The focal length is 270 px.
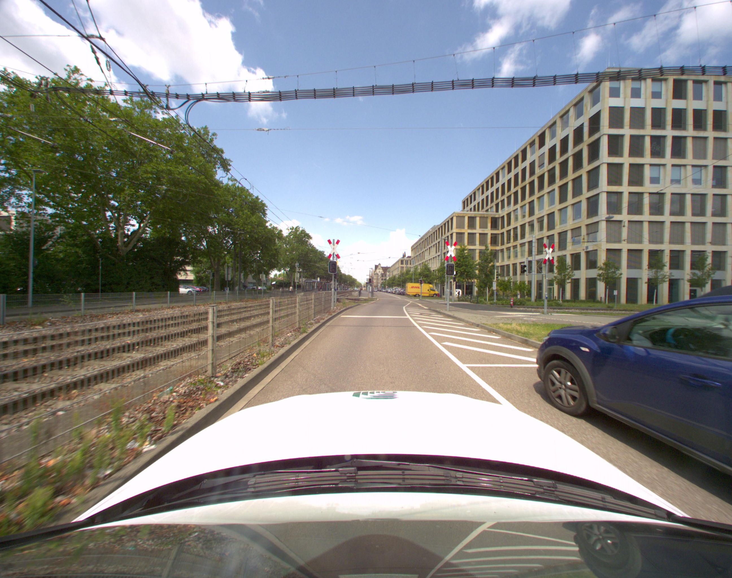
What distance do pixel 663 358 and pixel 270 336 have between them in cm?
634

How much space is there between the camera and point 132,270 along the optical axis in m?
25.3

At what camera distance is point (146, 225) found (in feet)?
84.3

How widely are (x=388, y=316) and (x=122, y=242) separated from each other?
25.8m

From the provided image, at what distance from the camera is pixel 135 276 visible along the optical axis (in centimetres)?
2612

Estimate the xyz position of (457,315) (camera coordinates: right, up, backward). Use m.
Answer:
(4.41, -1.40, -14.03)

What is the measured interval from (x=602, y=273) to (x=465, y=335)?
110 feet

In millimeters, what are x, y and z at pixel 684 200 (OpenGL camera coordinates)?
(41342, 11303, -36074)

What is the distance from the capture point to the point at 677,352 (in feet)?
7.26

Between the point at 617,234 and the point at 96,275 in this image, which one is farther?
the point at 617,234

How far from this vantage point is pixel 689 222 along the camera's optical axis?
35861 millimetres

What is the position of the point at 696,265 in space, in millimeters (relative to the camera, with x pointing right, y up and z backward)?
(38230, 2585, -32218)

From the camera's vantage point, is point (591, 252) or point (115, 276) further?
point (591, 252)

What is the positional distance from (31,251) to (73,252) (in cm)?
506

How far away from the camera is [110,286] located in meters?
25.4

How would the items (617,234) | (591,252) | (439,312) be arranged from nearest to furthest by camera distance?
1. (439,312)
2. (617,234)
3. (591,252)

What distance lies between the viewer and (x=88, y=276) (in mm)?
22509

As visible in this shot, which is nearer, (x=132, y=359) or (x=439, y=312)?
(x=132, y=359)

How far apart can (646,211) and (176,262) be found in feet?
193

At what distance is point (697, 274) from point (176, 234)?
197 feet

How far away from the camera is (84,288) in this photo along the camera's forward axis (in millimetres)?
21949

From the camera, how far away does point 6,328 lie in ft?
29.6

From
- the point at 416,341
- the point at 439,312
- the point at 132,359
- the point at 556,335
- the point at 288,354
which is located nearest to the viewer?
the point at 132,359
